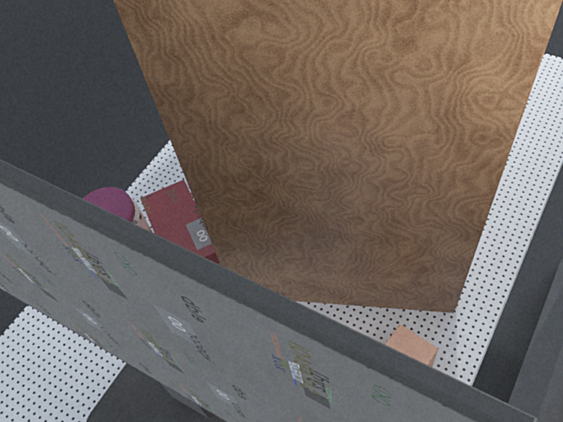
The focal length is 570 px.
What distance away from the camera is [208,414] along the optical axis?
2.263 ft

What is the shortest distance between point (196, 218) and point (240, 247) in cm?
12.7

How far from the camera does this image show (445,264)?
649 mm

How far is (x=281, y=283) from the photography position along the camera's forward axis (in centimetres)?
74.4

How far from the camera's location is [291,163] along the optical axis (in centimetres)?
53.5

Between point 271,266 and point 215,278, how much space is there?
18.82 inches

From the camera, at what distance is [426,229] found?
1.950 ft

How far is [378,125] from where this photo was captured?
0.476 meters

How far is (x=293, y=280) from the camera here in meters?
0.732

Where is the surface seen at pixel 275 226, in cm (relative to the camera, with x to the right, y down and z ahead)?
(-0.7, 1.8, 63.1)

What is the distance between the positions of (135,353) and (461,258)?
35.8cm

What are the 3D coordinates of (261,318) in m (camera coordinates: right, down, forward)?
(-0.008, 0.044, 0.235)

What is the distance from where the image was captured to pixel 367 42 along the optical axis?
0.407 meters

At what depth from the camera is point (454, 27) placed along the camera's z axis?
1.269 ft

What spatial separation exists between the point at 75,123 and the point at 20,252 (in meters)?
1.608

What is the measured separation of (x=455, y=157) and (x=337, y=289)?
0.296 m

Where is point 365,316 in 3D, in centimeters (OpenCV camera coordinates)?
(11.2, 14.0, 76.1)

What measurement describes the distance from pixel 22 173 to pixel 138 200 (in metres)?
0.644
